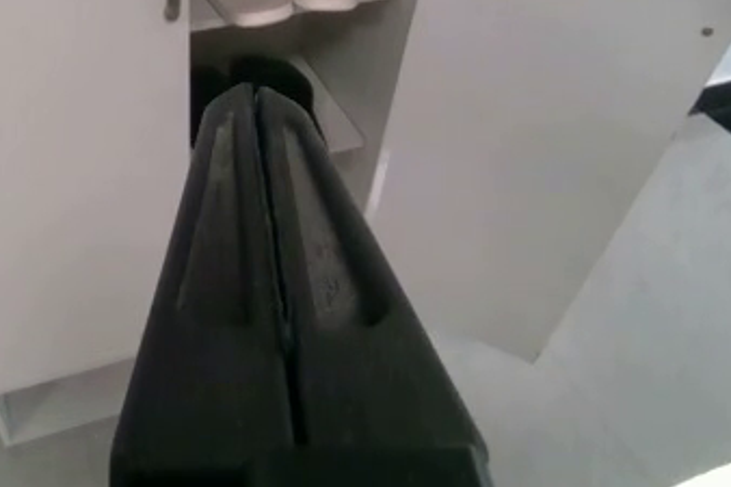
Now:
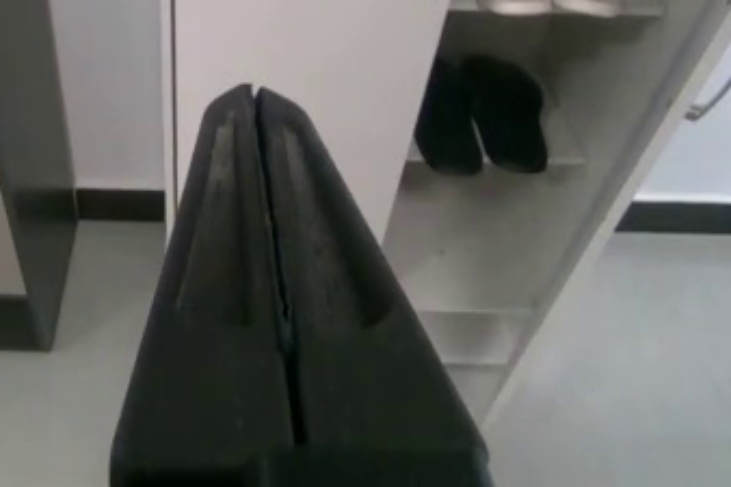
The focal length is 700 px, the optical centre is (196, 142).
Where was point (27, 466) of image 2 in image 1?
out of view
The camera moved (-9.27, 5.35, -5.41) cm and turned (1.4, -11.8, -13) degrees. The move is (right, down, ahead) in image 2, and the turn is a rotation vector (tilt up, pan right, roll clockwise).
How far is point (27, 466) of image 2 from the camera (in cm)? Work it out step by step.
In image 1: out of view, so can't triangulate
Estimated depth ≈ 72.8 cm
